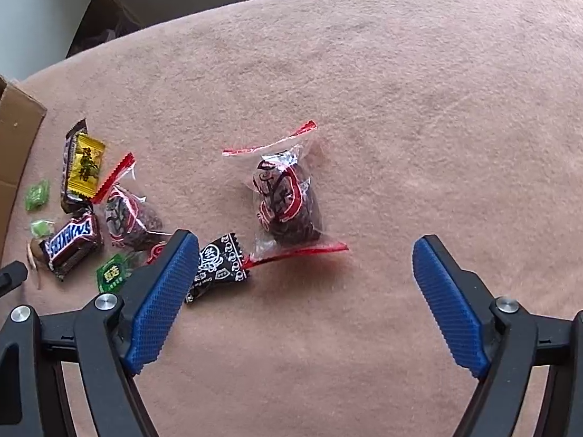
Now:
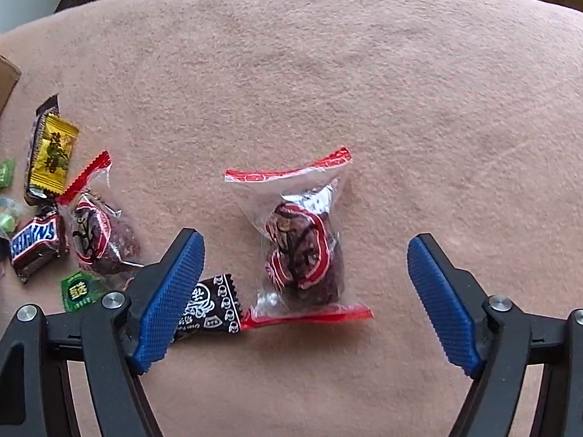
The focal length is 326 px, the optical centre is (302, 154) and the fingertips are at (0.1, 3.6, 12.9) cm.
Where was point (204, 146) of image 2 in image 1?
[207, 140]
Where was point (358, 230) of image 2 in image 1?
[331, 184]
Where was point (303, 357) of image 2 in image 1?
[299, 297]
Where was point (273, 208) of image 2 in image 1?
[256, 167]
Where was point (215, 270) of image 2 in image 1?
[222, 232]
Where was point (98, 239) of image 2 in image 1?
[128, 217]
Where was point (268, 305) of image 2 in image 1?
[264, 251]
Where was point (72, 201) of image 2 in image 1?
[103, 198]
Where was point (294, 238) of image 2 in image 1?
[272, 183]
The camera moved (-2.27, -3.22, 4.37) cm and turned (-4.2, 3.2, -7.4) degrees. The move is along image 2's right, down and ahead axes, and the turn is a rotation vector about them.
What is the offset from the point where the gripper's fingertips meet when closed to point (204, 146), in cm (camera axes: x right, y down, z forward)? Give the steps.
In image 1: (207, 140)
Lens distortion: small
Without the rotation = (207, 140) rotated by (4.2, -3.2, 7.4) degrees = (190, 102)
Parallax in y = 102 - 146 = -44 px
Pixels from centre = 102 - 154 = -52 px
Depth = (focal length * move down - pixels from centre * move ahead) / parallax = (326 * (-3.22) - (-52) * 4.37) / (-44) = (-1049.72 - (-227.24)) / (-44) = -822.48 / (-44) = 18.7 cm
Right of the camera ~ -5.8 cm
Down from the camera ~ -0.5 cm
From the fingertips = (right, down, depth) - fingertips = (-5.8, -0.5, 18.7) - (0.1, 3.6, 12.9) = (-5.9, -4.1, 5.8) cm
Between the fingers? no
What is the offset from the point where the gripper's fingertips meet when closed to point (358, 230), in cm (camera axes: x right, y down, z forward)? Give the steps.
In image 1: (331, 184)
Lens distortion: small
Without the rotation = (331, 184) rotated by (4.2, -3.2, 7.4) degrees = (310, 162)
Parallax in y = 162 - 230 = -68 px
Pixels from centre = 162 - 154 = 8 px
Depth = (focal length * move down - pixels from centre * move ahead) / parallax = (326 * (-3.22) - 8 * 4.37) / (-68) = (-1049.72 - 34.96) / (-68) = -1084.68 / (-68) = 16.0 cm
Right of the camera = (x - centre x) * depth / focal length = (358 - 302) * 16.0 / 326 = 2.7 cm
Down from the camera = (y - centre y) * depth / focal length = (230 - 154) * 16.0 / 326 = 3.7 cm
From the fingertips = (right, down, depth) - fingertips = (2.7, 3.7, 16.0) - (0.1, 3.6, 12.9) = (2.6, 0.1, 3.1) cm
Between the fingers? no
